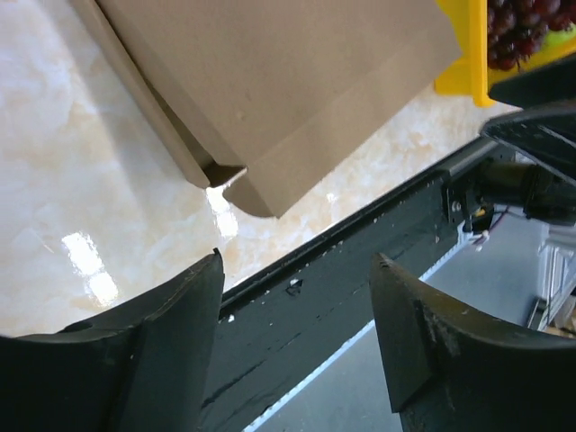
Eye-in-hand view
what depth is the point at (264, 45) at 18.1 centimetres.
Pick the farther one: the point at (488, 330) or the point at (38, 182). The point at (38, 182).
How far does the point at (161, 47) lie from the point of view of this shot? 16.7 centimetres.
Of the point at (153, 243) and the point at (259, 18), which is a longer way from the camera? The point at (153, 243).
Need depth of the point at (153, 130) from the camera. 22.4 centimetres.
